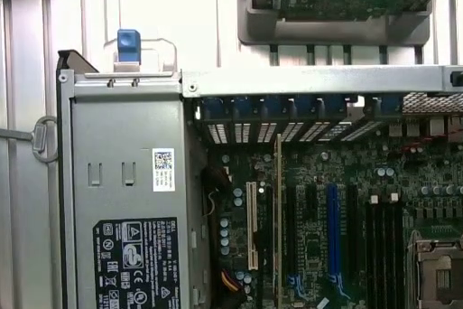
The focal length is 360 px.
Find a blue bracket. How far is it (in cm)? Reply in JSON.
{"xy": [128, 38], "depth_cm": 21.2}
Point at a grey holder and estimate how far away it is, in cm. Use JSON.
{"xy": [261, 27], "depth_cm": 36.1}
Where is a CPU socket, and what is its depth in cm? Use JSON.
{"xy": [443, 289], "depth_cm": 36.2}
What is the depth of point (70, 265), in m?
0.207
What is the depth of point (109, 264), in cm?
21.0
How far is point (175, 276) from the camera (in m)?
0.212
